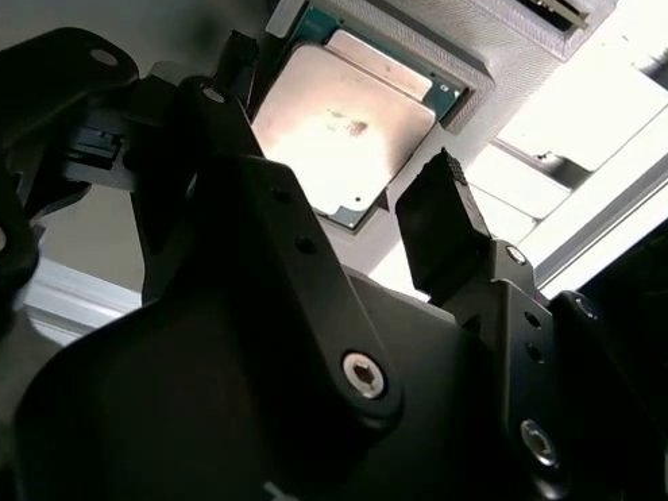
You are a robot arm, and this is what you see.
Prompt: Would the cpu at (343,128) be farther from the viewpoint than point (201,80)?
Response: yes

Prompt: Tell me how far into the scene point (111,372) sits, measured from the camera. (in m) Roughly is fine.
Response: 0.06 m

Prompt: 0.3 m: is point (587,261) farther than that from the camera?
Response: no

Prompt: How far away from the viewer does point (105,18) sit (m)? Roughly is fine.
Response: 0.13 m

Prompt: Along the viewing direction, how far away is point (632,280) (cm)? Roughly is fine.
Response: 138 cm

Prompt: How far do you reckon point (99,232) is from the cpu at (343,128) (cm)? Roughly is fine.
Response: 10 cm

